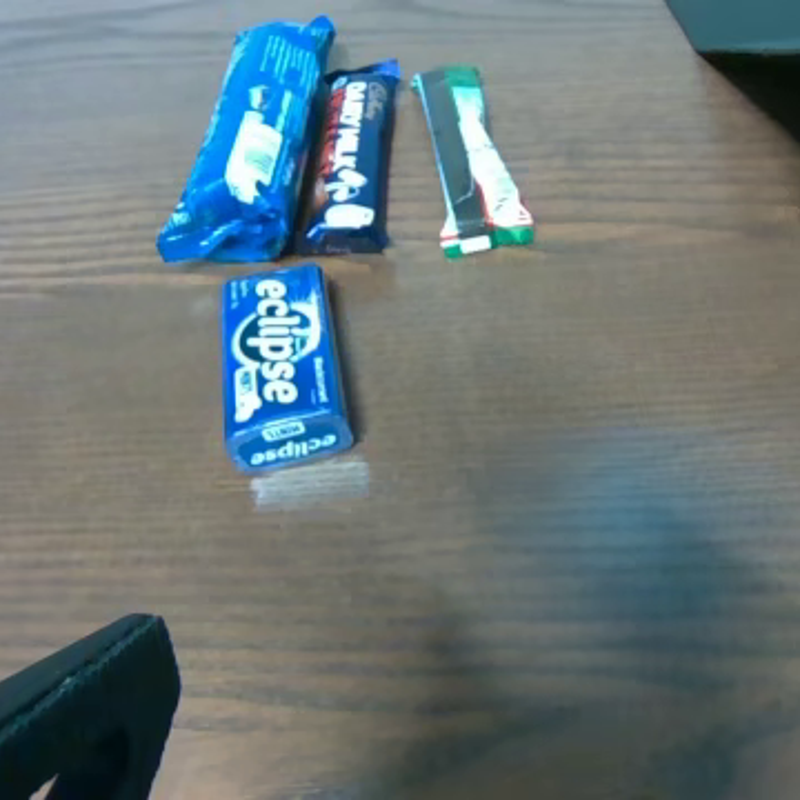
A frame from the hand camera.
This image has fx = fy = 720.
Q1. Copying the photo's arrangement of the blue Eclipse pack seen at (287, 421) and the gum packet seen at (485, 214) onto a shelf, which side would the gum packet seen at (485, 214) occupy, left or right?
(1) left (2) right
A1. 2

Q2. Working left-to-right across the frame, which of the gum packet seen at (485, 214) and the blue Eclipse pack seen at (287, 421) gets handled last, the blue Eclipse pack seen at (287, 421) or the gum packet seen at (485, 214)?
(1) the blue Eclipse pack (2) the gum packet
A2. 2

